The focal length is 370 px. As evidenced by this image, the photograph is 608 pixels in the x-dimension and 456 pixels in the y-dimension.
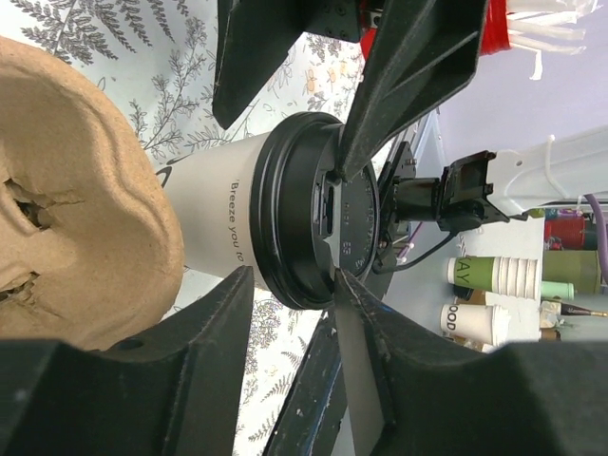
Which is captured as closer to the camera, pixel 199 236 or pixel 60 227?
pixel 60 227

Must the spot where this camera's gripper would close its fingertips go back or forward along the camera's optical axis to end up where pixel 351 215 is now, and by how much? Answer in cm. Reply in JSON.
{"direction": "forward", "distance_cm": 2.5}

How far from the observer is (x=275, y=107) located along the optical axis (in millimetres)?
312

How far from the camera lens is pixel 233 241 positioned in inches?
6.14

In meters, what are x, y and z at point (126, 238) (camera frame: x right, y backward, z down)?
(-0.064, -0.141, 0.003)

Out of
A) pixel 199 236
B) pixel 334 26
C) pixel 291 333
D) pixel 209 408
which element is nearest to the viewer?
pixel 209 408

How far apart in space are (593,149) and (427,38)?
0.987 ft

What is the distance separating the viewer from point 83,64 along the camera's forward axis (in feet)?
0.604

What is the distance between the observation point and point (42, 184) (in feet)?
0.434

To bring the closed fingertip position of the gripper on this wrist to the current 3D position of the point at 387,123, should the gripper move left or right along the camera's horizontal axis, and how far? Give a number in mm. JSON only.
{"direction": "right", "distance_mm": 40}

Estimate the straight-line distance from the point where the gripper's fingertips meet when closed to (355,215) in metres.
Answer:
0.048

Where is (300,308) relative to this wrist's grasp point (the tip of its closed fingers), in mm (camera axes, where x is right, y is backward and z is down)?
(3, -11, 15)

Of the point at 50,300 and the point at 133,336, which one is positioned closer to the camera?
the point at 133,336

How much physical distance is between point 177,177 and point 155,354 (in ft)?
0.448

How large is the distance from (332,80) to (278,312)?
0.244 meters

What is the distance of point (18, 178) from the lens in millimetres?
132

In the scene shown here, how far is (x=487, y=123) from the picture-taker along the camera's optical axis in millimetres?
708

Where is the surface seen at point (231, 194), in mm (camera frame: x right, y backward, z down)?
(-27, -156, -15)

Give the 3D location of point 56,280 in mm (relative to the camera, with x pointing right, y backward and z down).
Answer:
(-88, -136, 18)

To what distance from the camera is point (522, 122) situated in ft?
2.219

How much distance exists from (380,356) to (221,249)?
0.350ft

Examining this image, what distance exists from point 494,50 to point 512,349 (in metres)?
0.460

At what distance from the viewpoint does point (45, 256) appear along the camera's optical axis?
142 millimetres

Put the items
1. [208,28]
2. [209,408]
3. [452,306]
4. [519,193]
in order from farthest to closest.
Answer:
[452,306]
[519,193]
[208,28]
[209,408]

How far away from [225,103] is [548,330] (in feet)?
9.129

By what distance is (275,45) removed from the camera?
7.89 inches

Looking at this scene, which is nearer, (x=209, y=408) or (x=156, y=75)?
(x=209, y=408)
